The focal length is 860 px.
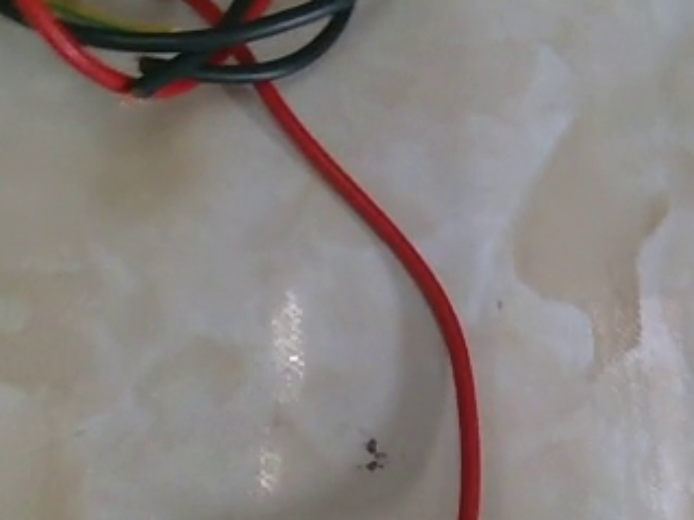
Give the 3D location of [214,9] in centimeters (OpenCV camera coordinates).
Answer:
(-2.4, -4.5, 16.0)

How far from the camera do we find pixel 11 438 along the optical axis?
136mm

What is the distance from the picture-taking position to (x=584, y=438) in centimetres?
14.0

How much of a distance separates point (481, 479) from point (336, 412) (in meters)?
0.03

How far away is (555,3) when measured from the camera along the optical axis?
0.556 feet

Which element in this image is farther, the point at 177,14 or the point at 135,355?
the point at 177,14

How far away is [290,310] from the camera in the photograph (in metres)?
0.14

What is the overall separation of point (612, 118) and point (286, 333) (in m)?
0.07

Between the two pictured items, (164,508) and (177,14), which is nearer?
(164,508)

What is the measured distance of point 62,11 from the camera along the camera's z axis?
16.0 centimetres

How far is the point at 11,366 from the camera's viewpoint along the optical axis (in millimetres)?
140

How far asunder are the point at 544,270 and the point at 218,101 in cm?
6.6

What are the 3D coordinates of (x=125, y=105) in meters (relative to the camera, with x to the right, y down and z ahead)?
(-0.039, -0.027, 0.157)

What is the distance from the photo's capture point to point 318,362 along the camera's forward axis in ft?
0.47

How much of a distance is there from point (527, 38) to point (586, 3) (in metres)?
0.01

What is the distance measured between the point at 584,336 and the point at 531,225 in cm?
2.2

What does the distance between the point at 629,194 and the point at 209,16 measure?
0.272 feet

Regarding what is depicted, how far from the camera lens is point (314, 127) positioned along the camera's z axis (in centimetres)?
15.7

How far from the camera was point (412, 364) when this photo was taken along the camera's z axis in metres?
0.14

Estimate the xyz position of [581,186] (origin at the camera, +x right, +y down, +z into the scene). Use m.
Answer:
(0.043, -0.013, 0.156)
